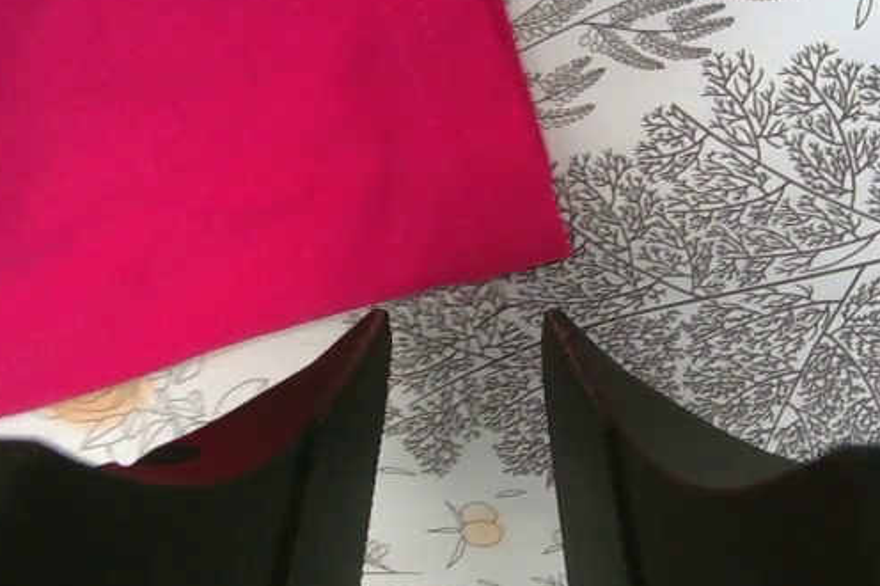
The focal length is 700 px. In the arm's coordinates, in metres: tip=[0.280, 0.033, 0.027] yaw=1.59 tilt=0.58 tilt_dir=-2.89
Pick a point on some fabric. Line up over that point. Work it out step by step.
Fabric: at (215, 103)
Spot straight below the gripper: (475, 296)
Gap right in the image ≈ -0.059 m
Gap up in the image ≈ 0.044 m
Image right, in the arm's axes = (cos(yaw), sin(yaw)) = (cos(1.59), sin(1.59)) = (-0.019, 1.000)
Image up, in the arm's axes = (-sin(yaw), cos(yaw)) = (-1.000, -0.019)
Move = gap right × image right + gap up × image up = -0.059 × (-0.019, 1.000) + 0.044 × (-1.000, -0.019) = (-0.043, -0.060) m
New position = tip + move = (0.280, 0.033) + (-0.043, -0.060) = (0.237, -0.027) m
Distance to move = √((-0.043)² + (-0.060)²) = 0.074 m
Lined up before the move (within 0.02 m)? 0.074 ≥ 0.02, so no
